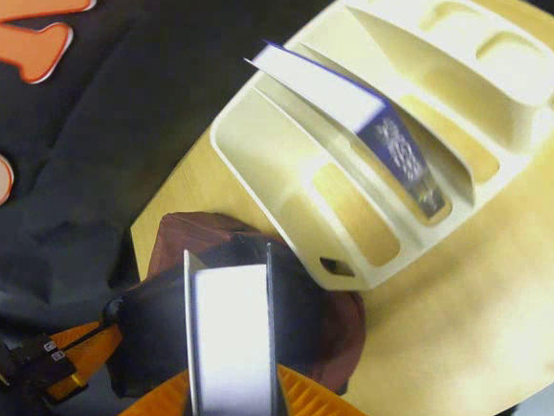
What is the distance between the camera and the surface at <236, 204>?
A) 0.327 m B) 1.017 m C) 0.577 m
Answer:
C) 0.577 m
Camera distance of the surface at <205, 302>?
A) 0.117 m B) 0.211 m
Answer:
A) 0.117 m
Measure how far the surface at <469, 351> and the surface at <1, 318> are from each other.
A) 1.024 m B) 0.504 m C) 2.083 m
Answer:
A) 1.024 m
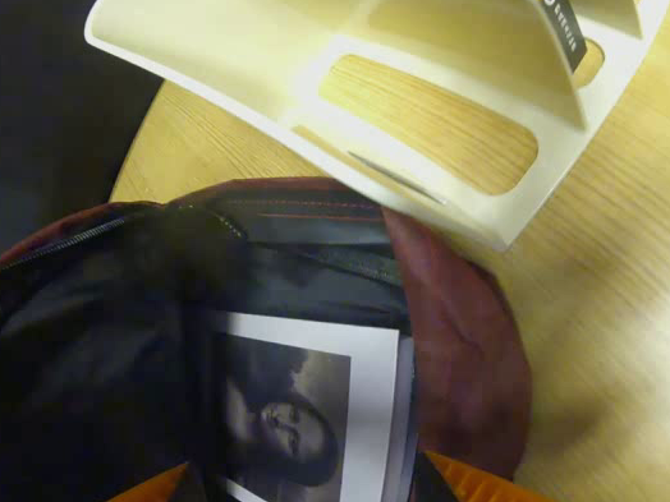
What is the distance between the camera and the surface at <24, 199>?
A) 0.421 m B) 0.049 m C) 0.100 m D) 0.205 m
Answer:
A) 0.421 m
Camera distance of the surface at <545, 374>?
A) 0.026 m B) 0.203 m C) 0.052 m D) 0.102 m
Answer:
B) 0.203 m
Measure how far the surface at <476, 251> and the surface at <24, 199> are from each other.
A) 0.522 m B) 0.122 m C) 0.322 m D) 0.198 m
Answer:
A) 0.522 m
